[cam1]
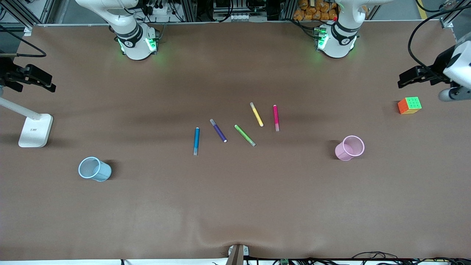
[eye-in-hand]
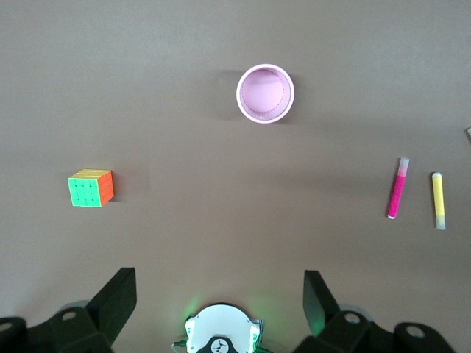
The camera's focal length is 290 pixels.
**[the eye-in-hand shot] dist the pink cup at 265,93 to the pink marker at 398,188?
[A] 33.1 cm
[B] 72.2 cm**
A

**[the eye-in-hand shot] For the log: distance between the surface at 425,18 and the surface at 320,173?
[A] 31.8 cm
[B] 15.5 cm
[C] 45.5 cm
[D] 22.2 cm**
A

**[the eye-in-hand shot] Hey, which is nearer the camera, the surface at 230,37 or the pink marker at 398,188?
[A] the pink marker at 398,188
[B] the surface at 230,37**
B

